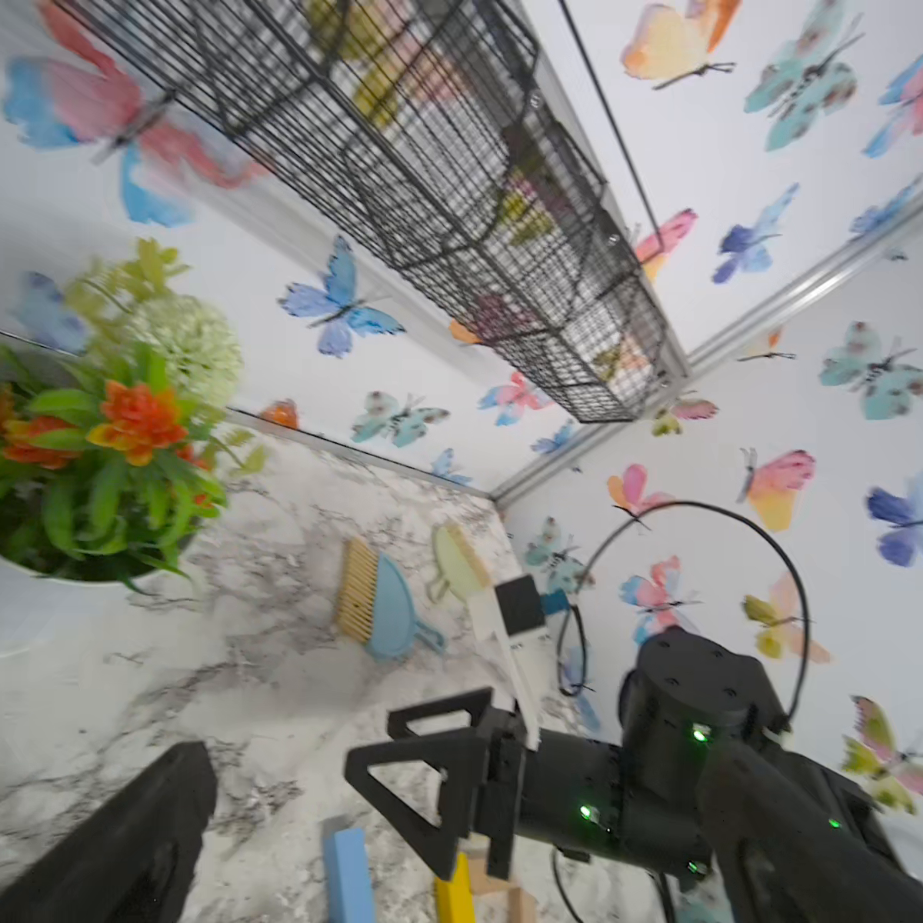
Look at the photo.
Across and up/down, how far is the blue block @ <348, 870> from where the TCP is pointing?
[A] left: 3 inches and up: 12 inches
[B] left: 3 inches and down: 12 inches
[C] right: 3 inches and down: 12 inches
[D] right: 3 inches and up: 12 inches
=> B
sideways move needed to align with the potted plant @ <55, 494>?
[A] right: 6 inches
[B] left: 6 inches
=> B
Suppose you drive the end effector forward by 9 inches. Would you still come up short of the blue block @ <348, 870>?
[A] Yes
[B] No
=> B
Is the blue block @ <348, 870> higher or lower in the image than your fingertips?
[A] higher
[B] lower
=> B
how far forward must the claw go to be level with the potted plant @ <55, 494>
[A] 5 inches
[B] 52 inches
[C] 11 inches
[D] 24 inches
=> A
